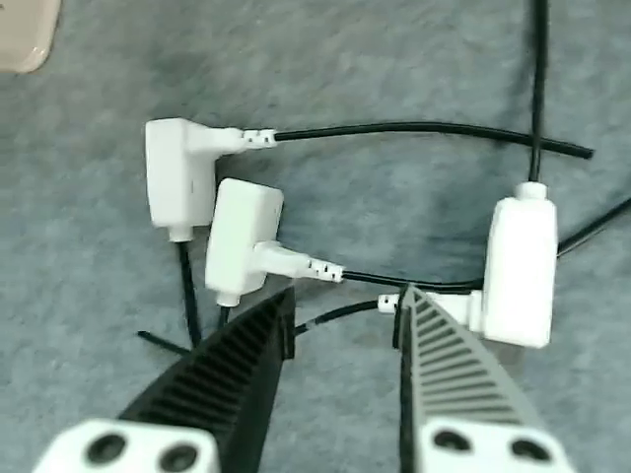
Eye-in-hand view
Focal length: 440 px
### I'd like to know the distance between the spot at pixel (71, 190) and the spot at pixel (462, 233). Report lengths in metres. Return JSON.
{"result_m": 0.210}

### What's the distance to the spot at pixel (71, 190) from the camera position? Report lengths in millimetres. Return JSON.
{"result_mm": 250}

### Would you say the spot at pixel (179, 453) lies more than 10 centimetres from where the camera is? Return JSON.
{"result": false}

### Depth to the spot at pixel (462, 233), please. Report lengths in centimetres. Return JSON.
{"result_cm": 18.1}

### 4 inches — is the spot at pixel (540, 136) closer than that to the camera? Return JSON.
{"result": false}

